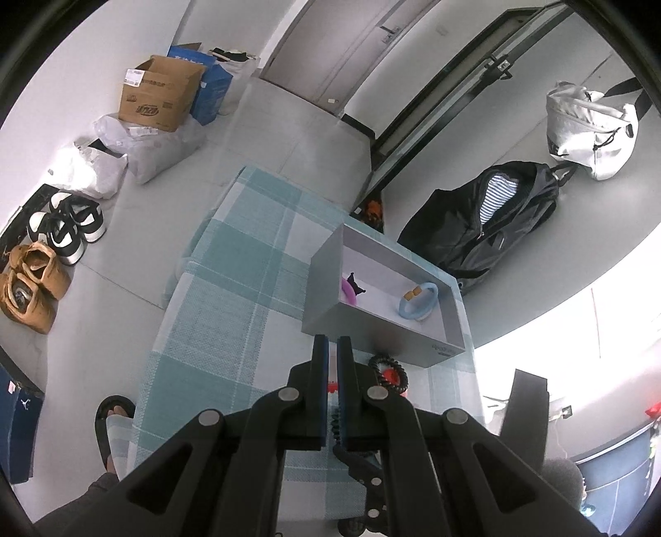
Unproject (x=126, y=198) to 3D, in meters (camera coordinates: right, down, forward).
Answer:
(-0.648, -0.266, 0.584)

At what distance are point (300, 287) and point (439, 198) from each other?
0.539 metres

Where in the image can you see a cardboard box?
(159, 93)

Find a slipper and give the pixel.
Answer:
(102, 427)

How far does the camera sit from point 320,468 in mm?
169

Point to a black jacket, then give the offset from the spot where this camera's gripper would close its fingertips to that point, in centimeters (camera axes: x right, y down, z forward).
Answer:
(487, 223), offset (34.4, -16.3, 33.8)

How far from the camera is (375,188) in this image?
103.4cm

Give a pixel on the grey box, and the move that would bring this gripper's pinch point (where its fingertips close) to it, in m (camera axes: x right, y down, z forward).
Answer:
(330, 305), offset (0.001, -0.016, 0.071)

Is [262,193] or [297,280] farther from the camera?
[262,193]

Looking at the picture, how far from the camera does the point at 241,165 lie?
3.143 ft

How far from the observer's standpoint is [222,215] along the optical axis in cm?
24.8

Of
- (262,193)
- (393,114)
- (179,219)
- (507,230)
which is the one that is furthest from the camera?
(393,114)

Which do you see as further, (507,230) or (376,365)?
(507,230)

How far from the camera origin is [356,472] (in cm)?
15.1

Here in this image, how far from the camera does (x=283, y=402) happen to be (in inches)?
2.89

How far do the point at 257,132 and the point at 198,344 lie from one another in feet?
4.410

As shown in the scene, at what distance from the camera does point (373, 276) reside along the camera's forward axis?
0.309m

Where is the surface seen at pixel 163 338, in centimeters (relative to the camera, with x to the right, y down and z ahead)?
(-12.5, 4.2, 15.8)

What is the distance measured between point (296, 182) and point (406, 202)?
510 millimetres

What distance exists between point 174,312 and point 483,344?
57.9 centimetres

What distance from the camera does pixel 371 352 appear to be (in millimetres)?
264
